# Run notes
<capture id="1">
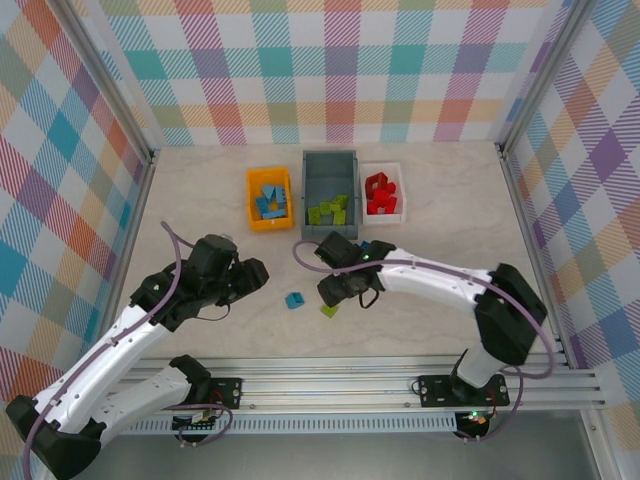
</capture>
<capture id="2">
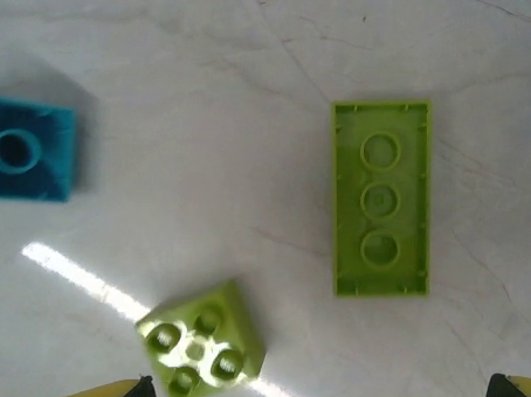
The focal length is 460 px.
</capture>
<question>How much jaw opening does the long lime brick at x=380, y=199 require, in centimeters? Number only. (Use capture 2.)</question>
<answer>3.0</answer>
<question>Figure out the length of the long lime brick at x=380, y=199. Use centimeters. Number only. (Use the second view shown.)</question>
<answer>6.3</answer>
